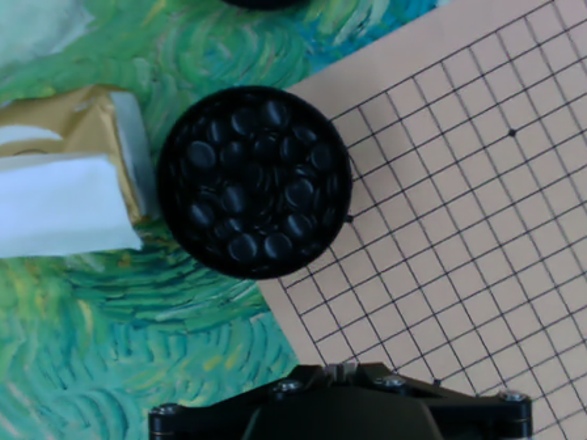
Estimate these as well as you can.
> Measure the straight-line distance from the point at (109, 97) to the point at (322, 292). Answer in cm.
20.2
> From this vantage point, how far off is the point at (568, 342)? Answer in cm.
43.2
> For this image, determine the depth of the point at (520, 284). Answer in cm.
43.2
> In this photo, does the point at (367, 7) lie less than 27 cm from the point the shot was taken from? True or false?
False.
